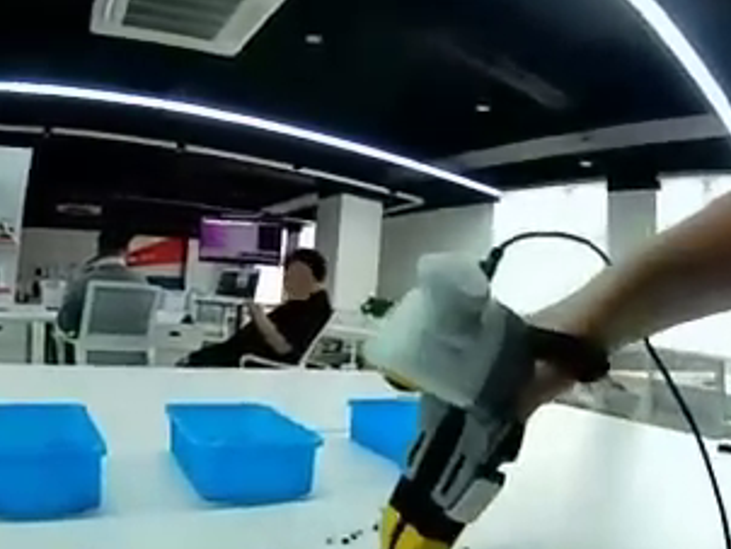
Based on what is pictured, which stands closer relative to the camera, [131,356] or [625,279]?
[625,279]

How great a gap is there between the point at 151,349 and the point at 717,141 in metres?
4.462

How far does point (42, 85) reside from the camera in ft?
10.028

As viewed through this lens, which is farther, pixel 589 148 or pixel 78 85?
pixel 589 148

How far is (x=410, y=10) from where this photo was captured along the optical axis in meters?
2.556

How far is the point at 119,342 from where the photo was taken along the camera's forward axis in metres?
2.562

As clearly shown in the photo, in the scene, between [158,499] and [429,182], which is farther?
[429,182]

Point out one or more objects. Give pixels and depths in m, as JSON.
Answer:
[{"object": "resistors", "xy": [342, 535], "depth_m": 0.357}, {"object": "bins", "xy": [240, 451], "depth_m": 0.406}]

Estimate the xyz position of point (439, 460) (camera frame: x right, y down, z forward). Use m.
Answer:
(0.049, 0.118, 0.309)

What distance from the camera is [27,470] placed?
11.84 inches

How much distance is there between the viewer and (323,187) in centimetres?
536.0

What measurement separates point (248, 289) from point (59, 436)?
10.493 feet

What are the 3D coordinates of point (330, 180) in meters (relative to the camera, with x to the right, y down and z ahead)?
(-0.341, -0.956, 5.093)

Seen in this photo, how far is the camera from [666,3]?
196.9 centimetres

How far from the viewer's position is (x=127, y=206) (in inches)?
182.24

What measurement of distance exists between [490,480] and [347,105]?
3.865 m

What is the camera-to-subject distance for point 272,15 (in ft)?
8.619

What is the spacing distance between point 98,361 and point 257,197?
2.876m
